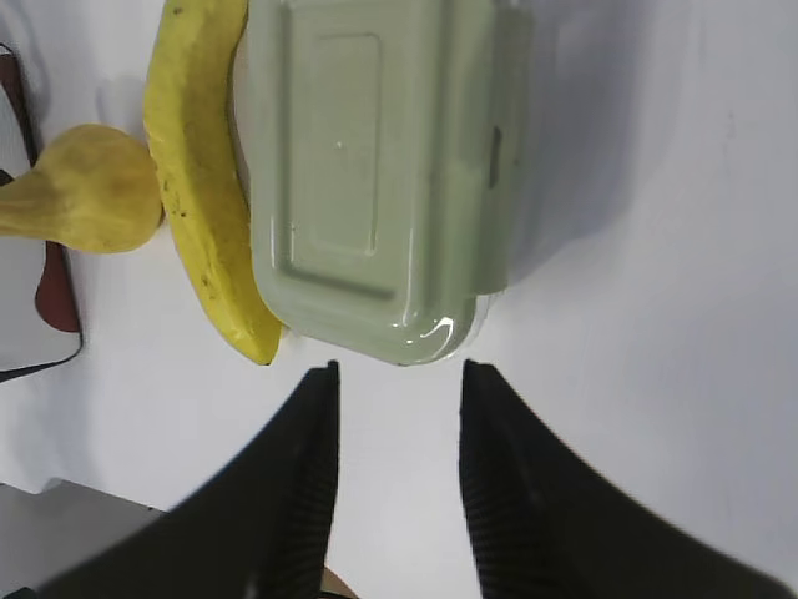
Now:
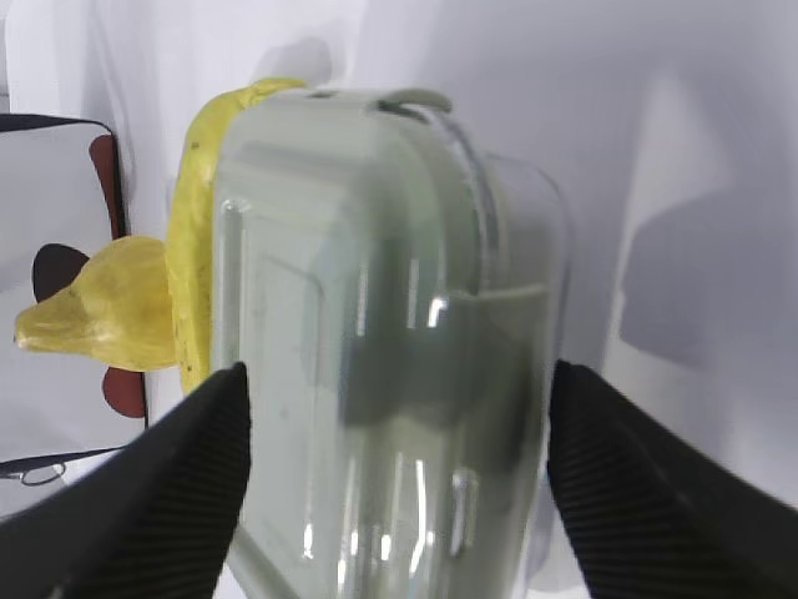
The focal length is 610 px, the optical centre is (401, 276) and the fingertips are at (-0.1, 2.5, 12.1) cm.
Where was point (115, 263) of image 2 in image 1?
[79, 144]
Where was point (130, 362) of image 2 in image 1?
[99, 240]
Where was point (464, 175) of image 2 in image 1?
out of view
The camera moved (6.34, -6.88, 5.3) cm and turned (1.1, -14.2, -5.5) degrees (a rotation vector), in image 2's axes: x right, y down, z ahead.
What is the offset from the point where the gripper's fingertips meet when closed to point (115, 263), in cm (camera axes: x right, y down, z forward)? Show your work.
In image 1: (79, 144)
Lens distortion: small
With the camera's turn undone = (79, 144) rotated by (-1.1, 14.2, 5.5) degrees = (266, 147)
Shift in x = 266 - 115 = 151 px
Pixels from centre = 266 - 401 = -135 px
Depth = (focal length * move right - pixels from centre * move ahead) / shift = (610 * 6.34 - (-135) * 5.3) / 151 = (3867.4 - (-715.5)) / 151 = 4582.9 / 151 = 30.4 cm
Right of the camera: about -14.1 cm
Down from the camera: about -0.6 cm
Offset = (right, down, depth) - fingertips = (-14.1, -0.6, 30.4) - (-0.1, 2.5, 12.1) = (-14.0, -3.1, 18.3) cm
Between the fingers? no
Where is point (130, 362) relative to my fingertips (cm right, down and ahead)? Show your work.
In image 1: (99, 240)
Lens distortion: small
With the camera's turn undone = (99, 240) rotated by (-1.1, 14.2, 5.5) degrees = (274, 235)
Shift in x = 274 - 130 = 144 px
Pixels from centre = 274 - 401 = -127 px
Depth = (focal length * move right - pixels from centre * move ahead) / shift = (610 * 6.34 - (-127) * 5.3) / 144 = (3867.4 - (-673.1)) / 144 = 4540.5 / 144 = 31.5 cm
Right of the camera = (x - centre x) * depth / focal length = (130 - 401) * 31.5 / 610 = -14.0 cm
Down from the camera = (y - centre y) * depth / focal length = (362 - 276) * 31.5 / 610 = 4.4 cm
Offset = (right, down, depth) - fingertips = (-14.0, 4.4, 31.5) - (-0.1, 2.5, 12.1) = (-13.9, 1.9, 19.4) cm
Between the fingers? no
